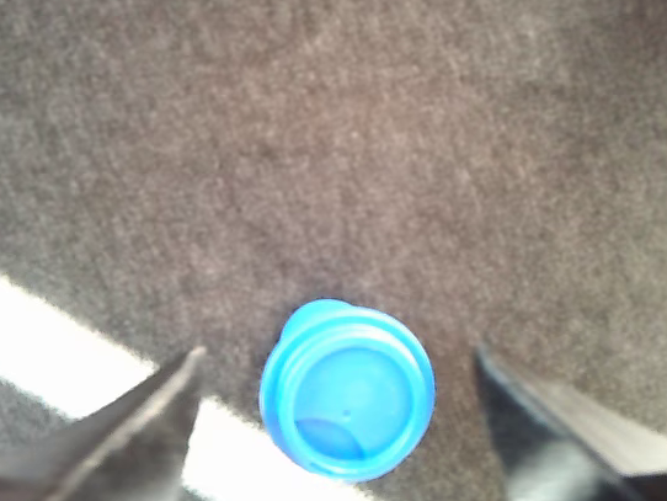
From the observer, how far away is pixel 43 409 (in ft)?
0.456

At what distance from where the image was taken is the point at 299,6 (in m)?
0.134

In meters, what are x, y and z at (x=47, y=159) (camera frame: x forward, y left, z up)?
(0.130, 0.068, 0.022)

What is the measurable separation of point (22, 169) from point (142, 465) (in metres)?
0.076

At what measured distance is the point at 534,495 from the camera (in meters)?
0.106

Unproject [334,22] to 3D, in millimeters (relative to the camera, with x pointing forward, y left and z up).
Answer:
(136, 0, 56)

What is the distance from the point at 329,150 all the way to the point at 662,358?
114 mm

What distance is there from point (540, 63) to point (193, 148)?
3.62 inches

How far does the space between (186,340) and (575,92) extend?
0.395ft

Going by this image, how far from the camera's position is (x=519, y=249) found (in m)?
0.153

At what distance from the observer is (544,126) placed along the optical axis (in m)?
0.149

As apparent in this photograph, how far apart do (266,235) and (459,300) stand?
5.5 cm

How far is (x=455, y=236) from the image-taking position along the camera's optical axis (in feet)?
0.490

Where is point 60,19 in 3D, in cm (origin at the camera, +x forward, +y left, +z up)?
(12.6, 6.3, 5.4)

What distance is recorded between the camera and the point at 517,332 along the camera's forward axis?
15.7 centimetres

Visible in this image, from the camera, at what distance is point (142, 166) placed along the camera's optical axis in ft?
0.439

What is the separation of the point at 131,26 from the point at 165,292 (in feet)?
0.212

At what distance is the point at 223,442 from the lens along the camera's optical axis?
14.8 cm
